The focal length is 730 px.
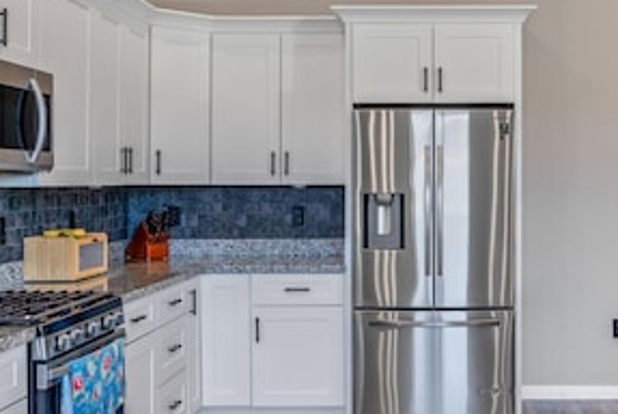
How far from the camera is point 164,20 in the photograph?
442 centimetres

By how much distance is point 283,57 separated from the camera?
14.4 ft

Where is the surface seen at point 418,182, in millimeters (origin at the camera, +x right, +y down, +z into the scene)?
(608, -137, 3963)

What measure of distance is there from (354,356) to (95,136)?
5.78 feet

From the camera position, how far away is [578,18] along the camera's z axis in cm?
436

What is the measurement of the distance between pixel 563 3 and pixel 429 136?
1356 millimetres

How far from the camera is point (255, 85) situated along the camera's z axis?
4.43 meters

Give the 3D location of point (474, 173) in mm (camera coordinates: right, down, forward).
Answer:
(910, -183, 3911)

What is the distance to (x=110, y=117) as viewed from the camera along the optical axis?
13.0 ft

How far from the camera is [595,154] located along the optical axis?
438 cm

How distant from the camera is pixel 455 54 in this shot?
156 inches

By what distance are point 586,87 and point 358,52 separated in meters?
1.49

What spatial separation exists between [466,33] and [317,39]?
0.90 metres

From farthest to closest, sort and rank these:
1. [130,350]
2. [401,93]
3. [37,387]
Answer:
[401,93] → [130,350] → [37,387]

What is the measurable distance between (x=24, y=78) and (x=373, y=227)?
1849 millimetres

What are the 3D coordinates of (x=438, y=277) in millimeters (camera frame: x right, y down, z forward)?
(714, 381, 3956)

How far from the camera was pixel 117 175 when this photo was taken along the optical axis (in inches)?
158

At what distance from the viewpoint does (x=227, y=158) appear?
446 centimetres

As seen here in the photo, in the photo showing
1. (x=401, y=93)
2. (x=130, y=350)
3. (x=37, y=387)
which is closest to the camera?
(x=37, y=387)

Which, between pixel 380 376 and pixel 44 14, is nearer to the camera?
pixel 44 14

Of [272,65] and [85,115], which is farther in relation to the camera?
[272,65]

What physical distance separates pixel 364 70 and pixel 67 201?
1.73 metres

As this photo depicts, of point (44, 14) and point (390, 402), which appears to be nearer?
point (44, 14)
